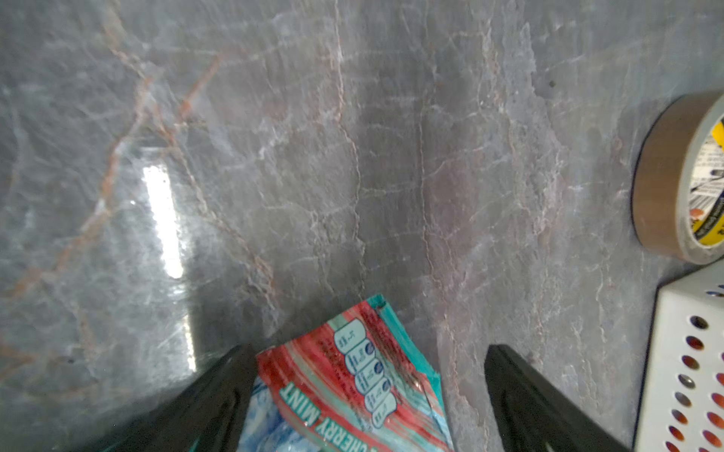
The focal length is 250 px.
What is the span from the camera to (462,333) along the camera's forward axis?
0.441 ft

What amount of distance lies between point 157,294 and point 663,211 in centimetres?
25.2

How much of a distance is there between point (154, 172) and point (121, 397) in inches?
2.97

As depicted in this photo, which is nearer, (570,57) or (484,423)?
(570,57)

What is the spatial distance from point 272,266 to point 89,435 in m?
0.08

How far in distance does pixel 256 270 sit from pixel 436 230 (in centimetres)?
7.9

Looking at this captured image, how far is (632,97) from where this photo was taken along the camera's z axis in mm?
143

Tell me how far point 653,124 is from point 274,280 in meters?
0.23

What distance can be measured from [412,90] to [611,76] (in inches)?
4.72

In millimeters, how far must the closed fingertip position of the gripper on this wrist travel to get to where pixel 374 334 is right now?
10

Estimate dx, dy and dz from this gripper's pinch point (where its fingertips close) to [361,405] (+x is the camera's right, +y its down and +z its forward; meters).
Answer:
(-0.002, 0.015, -0.001)

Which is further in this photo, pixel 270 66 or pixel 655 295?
pixel 655 295

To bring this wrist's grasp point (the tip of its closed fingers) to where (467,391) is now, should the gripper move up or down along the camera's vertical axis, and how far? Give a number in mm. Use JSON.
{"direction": "down", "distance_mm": 41}

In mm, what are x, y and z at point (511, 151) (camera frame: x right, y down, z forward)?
(71, -31, 124)

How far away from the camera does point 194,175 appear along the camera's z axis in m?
0.08

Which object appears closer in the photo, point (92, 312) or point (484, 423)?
point (92, 312)

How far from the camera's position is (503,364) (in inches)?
3.31

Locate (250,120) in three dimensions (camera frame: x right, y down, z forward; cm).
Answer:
(-3.9, -3.2, 8.7)

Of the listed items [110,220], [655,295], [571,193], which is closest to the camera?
[110,220]

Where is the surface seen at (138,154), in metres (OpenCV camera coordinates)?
(-0.071, -0.019, 0.079)

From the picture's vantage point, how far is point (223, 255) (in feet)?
0.30

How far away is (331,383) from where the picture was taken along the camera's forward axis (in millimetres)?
92

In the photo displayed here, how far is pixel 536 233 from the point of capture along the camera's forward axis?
0.454ft

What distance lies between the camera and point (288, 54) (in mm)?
87

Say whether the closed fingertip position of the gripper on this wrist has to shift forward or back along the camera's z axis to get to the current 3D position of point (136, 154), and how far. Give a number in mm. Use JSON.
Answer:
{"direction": "back", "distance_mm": 17}

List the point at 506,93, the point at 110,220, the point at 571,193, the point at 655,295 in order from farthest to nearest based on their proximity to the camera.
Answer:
the point at 655,295 > the point at 571,193 > the point at 506,93 > the point at 110,220

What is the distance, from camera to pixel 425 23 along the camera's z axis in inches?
3.92
